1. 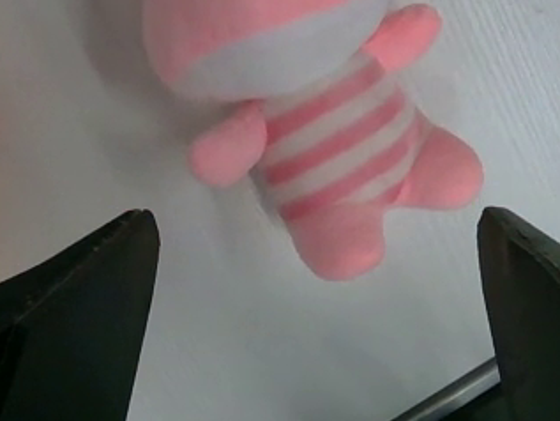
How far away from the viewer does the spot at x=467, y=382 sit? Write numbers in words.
forty-one centimetres
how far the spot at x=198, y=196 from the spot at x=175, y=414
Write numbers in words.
twelve centimetres
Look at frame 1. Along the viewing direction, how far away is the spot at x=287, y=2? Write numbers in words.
twenty-seven centimetres
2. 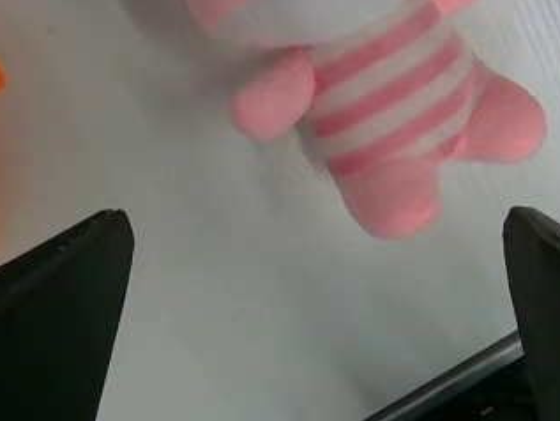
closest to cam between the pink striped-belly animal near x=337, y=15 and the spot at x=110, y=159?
the pink striped-belly animal near x=337, y=15
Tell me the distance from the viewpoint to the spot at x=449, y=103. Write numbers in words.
twenty-nine centimetres
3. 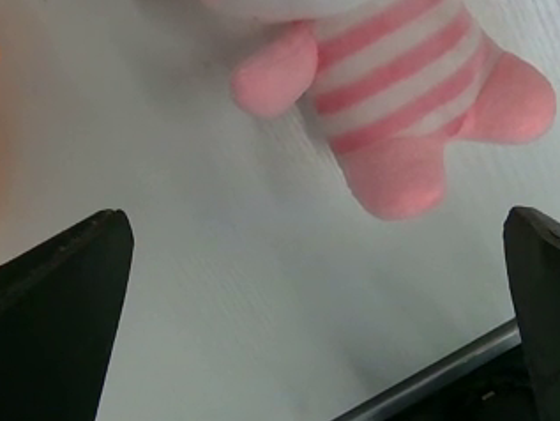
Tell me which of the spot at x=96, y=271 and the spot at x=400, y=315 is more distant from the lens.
the spot at x=400, y=315
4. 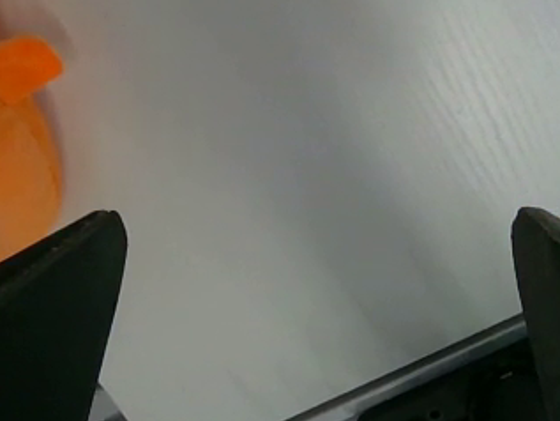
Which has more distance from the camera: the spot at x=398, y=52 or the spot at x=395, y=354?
the spot at x=395, y=354
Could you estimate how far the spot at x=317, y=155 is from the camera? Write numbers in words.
thirty-eight centimetres
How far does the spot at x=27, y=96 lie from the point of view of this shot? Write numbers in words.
thirty-five centimetres
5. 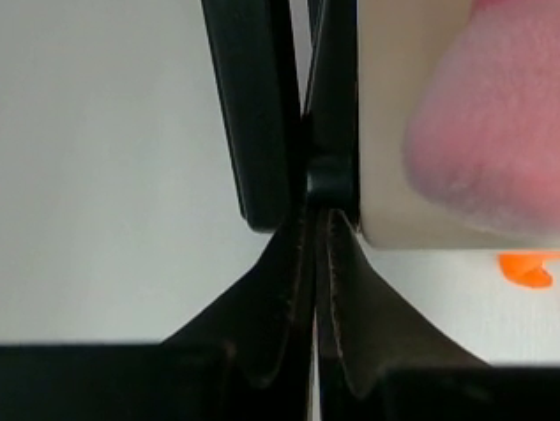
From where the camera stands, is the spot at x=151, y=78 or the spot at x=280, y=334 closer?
the spot at x=280, y=334
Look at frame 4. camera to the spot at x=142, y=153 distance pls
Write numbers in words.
thirty-nine centimetres
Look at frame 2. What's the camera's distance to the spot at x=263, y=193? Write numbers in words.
thirty-five centimetres
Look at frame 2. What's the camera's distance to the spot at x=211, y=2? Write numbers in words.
twenty-six centimetres
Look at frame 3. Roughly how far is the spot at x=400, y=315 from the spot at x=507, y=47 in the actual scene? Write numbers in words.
fifteen centimetres
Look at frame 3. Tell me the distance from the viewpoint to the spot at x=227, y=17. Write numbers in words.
thirty-two centimetres
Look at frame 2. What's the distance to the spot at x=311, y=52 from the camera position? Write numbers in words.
twenty-seven centimetres
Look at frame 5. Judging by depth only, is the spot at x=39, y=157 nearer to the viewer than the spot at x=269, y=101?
no
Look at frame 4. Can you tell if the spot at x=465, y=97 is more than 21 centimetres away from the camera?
yes
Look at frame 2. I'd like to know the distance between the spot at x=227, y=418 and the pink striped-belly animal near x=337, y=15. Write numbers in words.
twenty-three centimetres
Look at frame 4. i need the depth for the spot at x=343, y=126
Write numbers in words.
thirty-seven centimetres
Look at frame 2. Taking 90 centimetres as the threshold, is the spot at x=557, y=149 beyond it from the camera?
no
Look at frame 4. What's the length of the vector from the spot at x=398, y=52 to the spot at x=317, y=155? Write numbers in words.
seven centimetres
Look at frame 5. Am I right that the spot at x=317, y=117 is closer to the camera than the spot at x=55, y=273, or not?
yes
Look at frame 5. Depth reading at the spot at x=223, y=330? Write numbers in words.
nine centimetres
